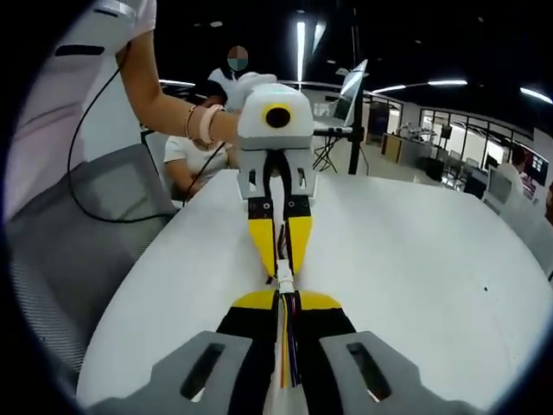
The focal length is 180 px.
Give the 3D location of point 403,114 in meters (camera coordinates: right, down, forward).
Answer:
(4.123, -3.265, 4.609)

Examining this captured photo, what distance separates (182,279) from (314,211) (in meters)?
0.27

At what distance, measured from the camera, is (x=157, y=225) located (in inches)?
11.39

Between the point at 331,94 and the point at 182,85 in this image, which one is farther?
the point at 331,94

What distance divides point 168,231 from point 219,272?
0.485 feet

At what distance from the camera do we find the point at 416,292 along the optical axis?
0.580 feet

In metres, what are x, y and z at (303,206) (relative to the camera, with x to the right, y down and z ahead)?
(0.018, -0.003, 0.161)

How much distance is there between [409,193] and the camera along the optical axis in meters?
0.47

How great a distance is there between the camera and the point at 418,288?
182 mm

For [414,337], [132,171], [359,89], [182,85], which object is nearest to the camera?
[414,337]

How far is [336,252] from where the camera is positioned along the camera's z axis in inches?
10.03

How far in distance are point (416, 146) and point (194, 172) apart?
5.13 metres

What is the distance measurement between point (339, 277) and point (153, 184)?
375mm

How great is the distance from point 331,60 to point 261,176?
17.621 ft

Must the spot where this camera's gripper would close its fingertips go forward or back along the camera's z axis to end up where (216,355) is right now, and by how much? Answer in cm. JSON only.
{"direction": "back", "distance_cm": 8.3}

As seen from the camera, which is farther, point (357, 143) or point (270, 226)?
point (357, 143)

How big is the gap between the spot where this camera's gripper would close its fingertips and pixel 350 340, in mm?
78

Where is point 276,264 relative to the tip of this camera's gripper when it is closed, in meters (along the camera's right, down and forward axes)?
(-0.017, -0.010, 0.018)

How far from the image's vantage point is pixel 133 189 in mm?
258

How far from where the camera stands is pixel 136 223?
255mm

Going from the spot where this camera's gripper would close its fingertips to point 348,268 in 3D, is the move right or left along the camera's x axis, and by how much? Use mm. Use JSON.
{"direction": "right", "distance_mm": 78}

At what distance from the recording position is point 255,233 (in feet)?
0.49

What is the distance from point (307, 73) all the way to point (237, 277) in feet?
20.66

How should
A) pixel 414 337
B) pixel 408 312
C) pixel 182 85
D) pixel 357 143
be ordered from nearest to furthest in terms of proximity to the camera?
pixel 414 337
pixel 408 312
pixel 357 143
pixel 182 85

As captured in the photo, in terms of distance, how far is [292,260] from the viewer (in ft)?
0.47

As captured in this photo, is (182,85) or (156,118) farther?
(182,85)

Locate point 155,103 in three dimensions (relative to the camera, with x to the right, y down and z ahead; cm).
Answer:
(-25.0, -20.8, 24.4)
